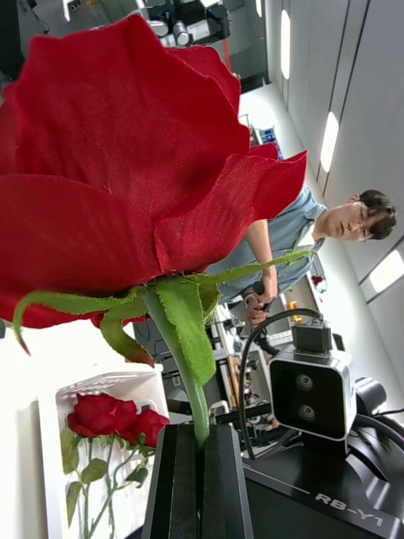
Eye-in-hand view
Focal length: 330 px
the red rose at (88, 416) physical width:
6 cm
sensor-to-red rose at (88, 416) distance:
52 cm
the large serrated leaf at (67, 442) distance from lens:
50 cm
